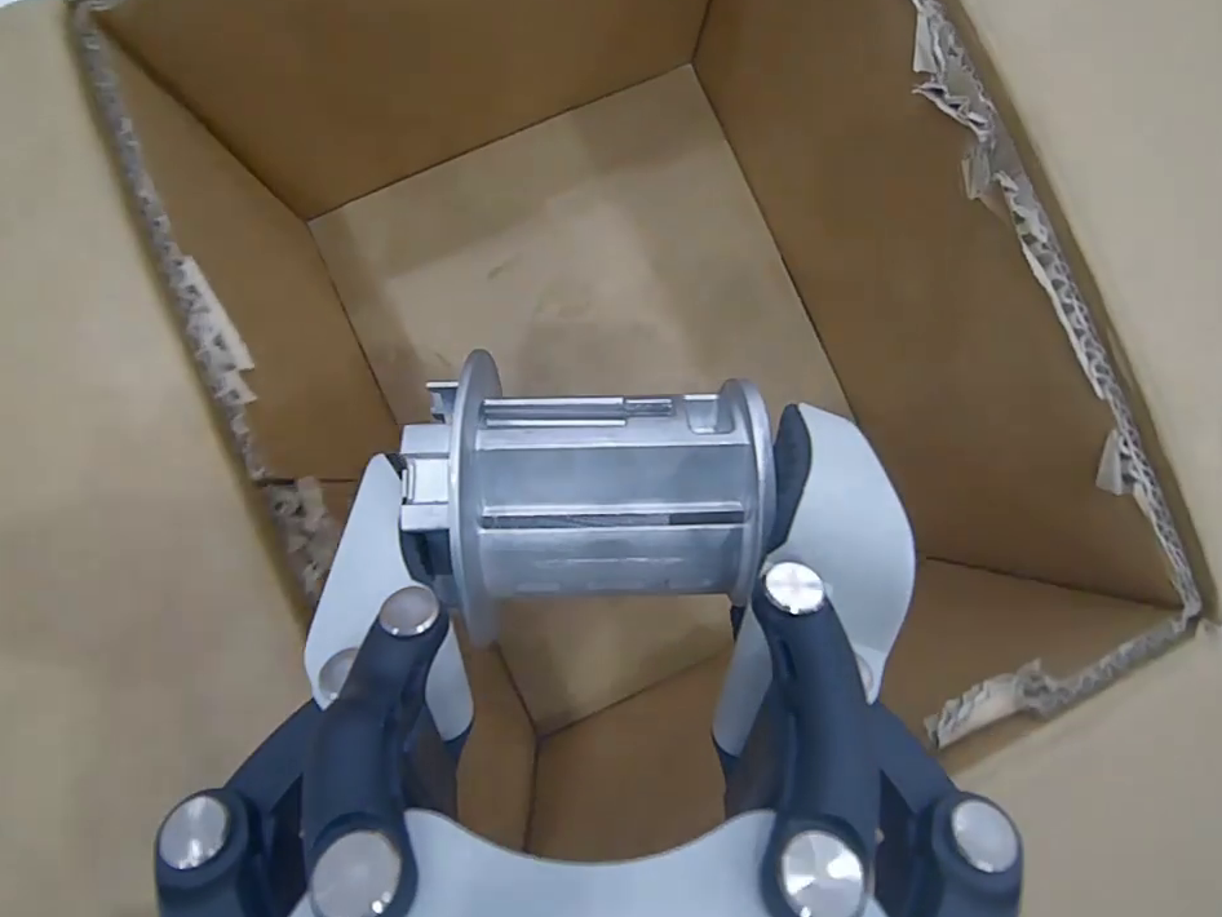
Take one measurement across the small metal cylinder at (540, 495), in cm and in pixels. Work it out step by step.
Actual span ≈ 6.0 cm
Opposite edges: (404, 495), (773, 495)
Span in pixels = 773 - 404 = 369 px
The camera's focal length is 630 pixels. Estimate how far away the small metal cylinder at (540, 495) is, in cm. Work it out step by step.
Depth = focal length × actual span / span in pixels = 630 × 6.0 / 369 = 10.2 cm
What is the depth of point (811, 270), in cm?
30.1
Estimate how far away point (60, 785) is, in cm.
13.9
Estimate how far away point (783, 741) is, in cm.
7.1
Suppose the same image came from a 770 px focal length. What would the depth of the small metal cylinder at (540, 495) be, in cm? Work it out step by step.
Depth = focal length × actual span / span in pixels = 770 × 6.0 / 369 = 12.5 cm
